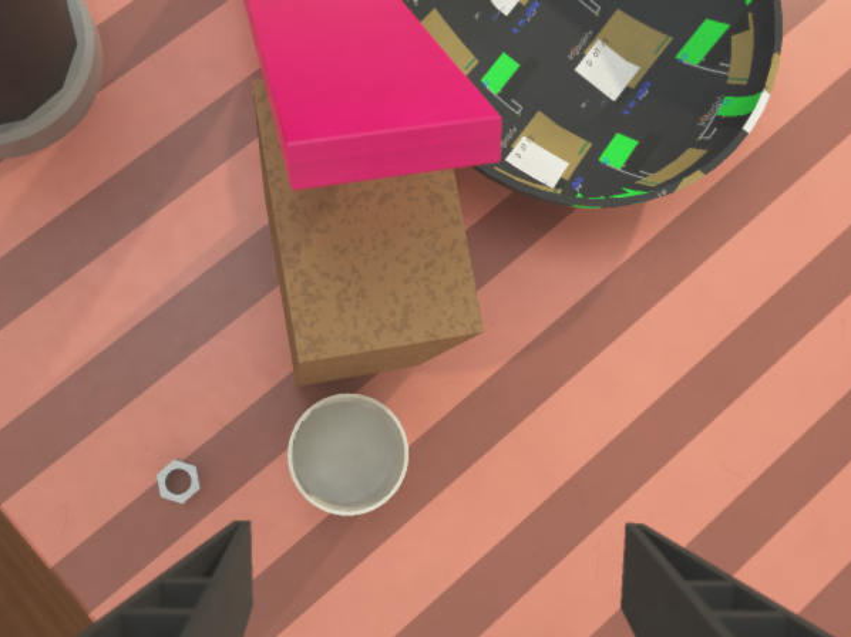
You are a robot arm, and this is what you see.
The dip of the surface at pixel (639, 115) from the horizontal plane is 31 deg.
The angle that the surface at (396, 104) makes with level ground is 48 deg.
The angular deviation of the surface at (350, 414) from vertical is 90 deg.
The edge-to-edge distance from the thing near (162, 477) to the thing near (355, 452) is 3.8 cm.
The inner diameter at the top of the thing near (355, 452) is 4.5 cm.
